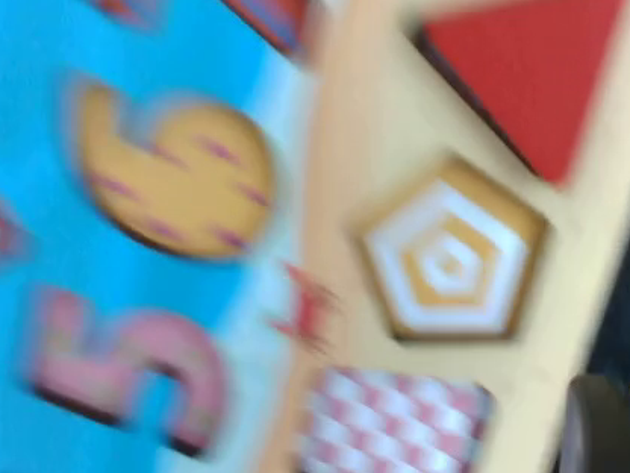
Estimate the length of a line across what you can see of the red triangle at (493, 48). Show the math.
Physical size ≈ 3.1 cm
Edges: (422, 25), (598, 84)
Size in pixels = √((598 - 422)² + (84 - 25)²) = 186 px
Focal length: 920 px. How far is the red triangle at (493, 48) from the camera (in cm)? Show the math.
Distance from the camera = focal length · physical size / size in pixels = 920 · 3.1 / 186 = 15.3 cm
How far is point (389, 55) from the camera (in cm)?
15.7
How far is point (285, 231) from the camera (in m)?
0.17
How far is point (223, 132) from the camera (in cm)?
16.2
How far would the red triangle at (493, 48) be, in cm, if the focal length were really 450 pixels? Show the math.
Distance from the camera = focal length · physical size / size in pixels = 450 · 3.1 / 186 = 7.5 cm
